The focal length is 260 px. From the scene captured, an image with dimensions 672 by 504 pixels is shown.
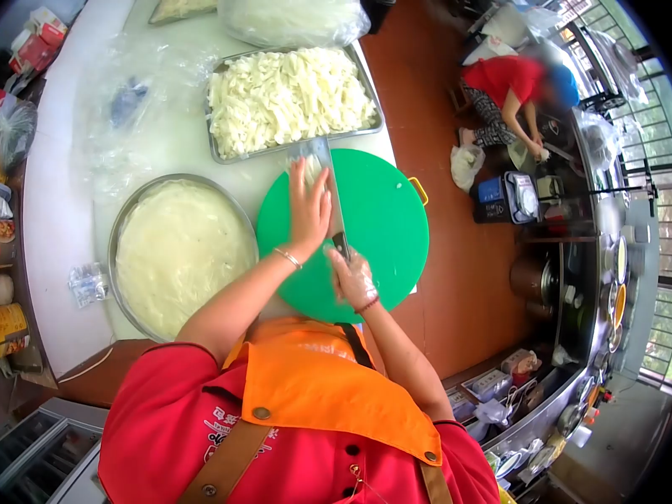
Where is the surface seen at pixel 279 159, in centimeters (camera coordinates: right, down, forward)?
(-13.1, -21.9, 57.0)

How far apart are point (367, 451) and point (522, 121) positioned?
76.41 inches

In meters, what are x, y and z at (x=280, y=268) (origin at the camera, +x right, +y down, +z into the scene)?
(-0.096, 0.028, 0.439)

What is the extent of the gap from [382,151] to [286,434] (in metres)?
0.646

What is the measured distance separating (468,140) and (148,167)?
173.7cm

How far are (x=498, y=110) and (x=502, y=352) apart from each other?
5.011ft

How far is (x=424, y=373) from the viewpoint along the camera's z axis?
1.304 feet

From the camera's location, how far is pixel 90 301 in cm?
41.9

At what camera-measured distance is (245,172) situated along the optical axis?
0.568 meters

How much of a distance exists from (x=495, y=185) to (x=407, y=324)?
1.049 metres

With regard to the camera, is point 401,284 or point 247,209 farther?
point 401,284

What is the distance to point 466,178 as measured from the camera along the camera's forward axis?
1.449 m

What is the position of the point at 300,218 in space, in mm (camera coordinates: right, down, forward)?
(-65, -60, 464)

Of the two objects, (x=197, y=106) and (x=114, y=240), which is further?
(x=197, y=106)

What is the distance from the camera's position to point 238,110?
0.500m

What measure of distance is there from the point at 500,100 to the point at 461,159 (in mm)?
474

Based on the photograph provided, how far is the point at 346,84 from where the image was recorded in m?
0.572

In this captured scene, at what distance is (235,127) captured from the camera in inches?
20.09

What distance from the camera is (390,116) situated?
5.032 feet

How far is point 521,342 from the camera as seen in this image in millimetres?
1386
